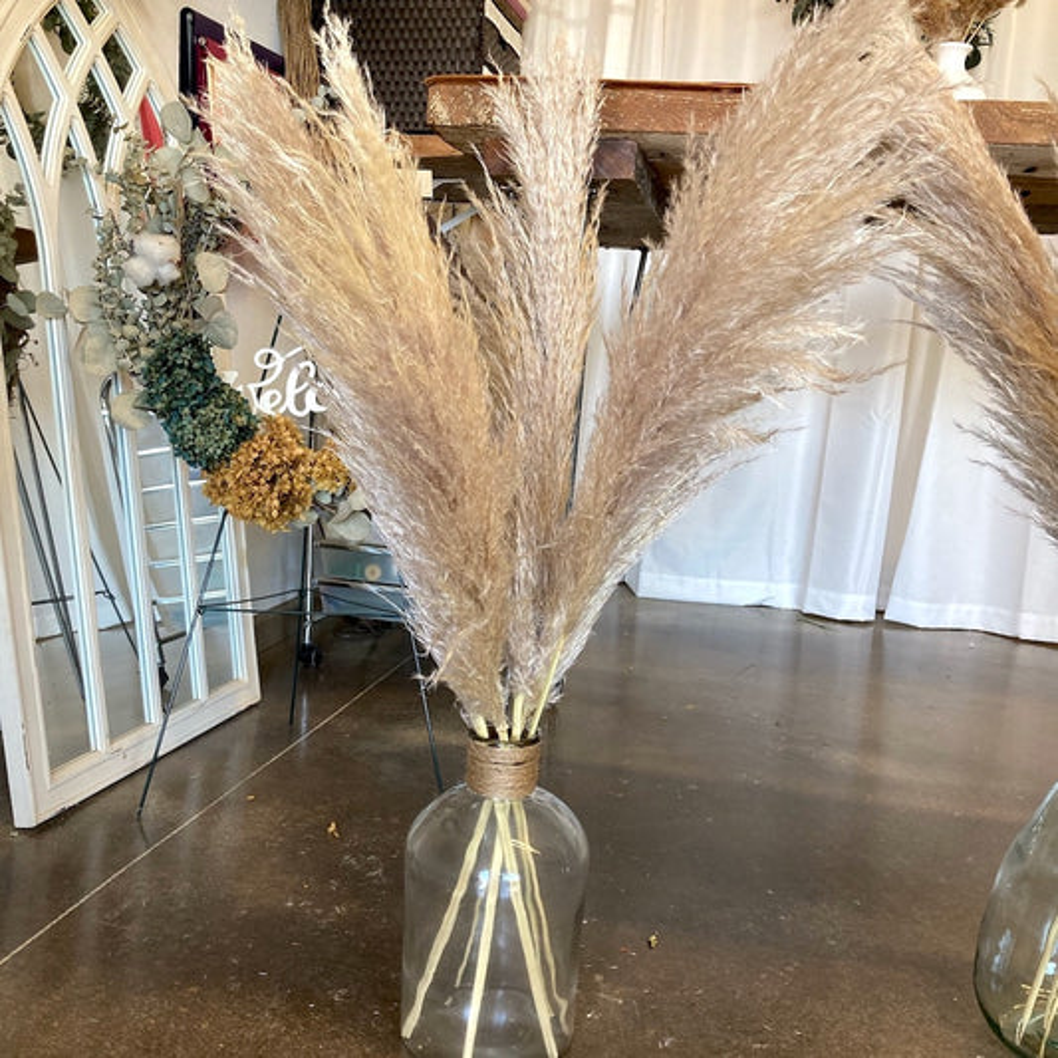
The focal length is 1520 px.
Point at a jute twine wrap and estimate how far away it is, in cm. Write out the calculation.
Location: (503, 769)
Opposite edges: (467, 767), (538, 771)
Span in the image = sqrt((538 - 467)^2 + (771 - 767)^2) = 71 px
Real span: about 6.9 cm
Distance = focal length * real span / span in the image = 1520 * 6.9 / 71 = 147.7 cm
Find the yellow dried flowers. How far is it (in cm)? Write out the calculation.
Location: (274, 477)
Opposite edges: (205, 495), (340, 461)
Span in the image = sqrt((340 - 205)^2 + (495 - 461)^2) = 139 px
Real span: about 19.0 cm
Distance = focal length * real span / span in the image = 1520 * 19.0 / 139 = 207.8 cm
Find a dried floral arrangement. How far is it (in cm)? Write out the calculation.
Location: (183, 334)
Opposite edges: (128, 143), (270, 529)
Span in the image = sqrt((270 - 128)^2 + (529 - 143)^2) = 411 px
Real span: about 56.3 cm
Distance = focal length * real span / span in the image = 1520 * 56.3 / 411 = 208.2 cm
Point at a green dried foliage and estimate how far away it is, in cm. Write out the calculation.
Location: (169, 217)
Opposite edges: (135, 374), (177, 104)
Span in the image = sqrt((177 - 135)^2 + (374 - 104)^2) = 273 px
Real span: about 37.4 cm
Distance = focal length * real span / span in the image = 1520 * 37.4 / 273 = 208.2 cm
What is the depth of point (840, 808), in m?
2.222
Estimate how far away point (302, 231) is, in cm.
129.2
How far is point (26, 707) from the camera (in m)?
1.997
